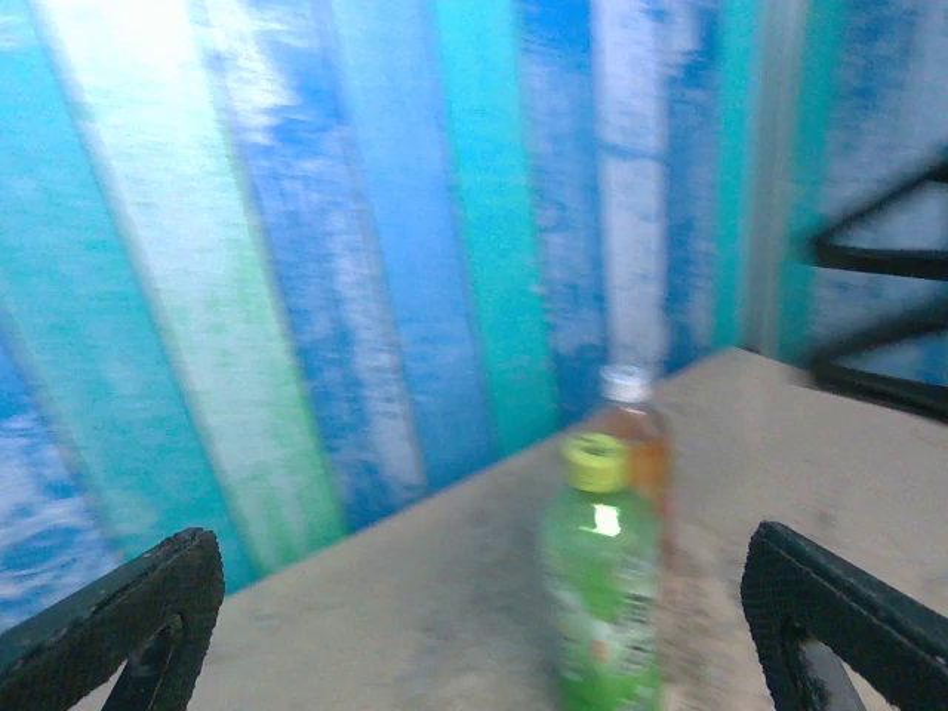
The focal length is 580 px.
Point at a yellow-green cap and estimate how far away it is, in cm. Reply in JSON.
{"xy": [597, 458], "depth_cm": 29.4}
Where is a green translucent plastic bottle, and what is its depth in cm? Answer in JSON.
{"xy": [600, 526], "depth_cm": 30.0}
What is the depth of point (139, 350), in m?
0.460
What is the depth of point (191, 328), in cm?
47.6
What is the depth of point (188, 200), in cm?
45.0
